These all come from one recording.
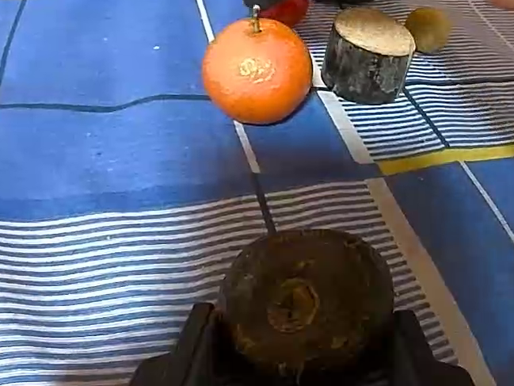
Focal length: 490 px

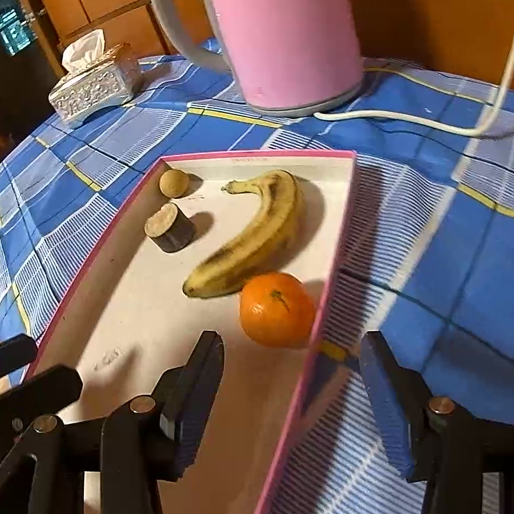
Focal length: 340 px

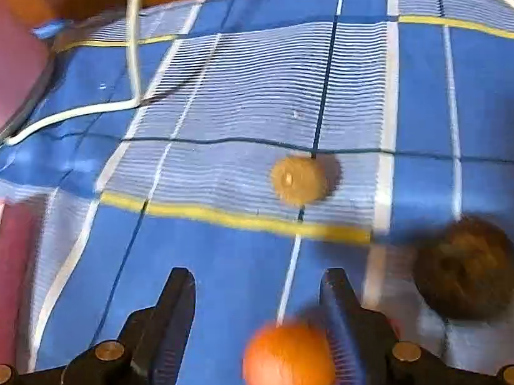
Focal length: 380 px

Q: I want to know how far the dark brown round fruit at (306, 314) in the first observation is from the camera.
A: 10.6 cm
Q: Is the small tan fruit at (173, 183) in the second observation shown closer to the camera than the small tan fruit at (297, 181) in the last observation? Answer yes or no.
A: no
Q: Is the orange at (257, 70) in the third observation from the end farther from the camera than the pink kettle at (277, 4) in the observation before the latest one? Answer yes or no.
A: no
